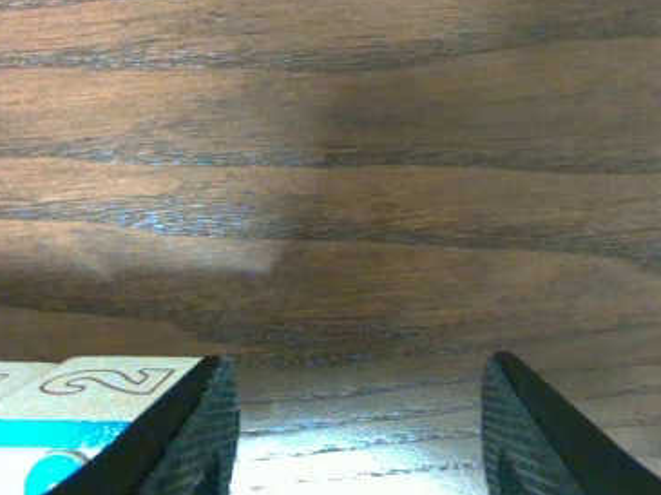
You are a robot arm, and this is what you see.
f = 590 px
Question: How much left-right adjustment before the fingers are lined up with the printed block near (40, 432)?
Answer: Left: 0.045 m.

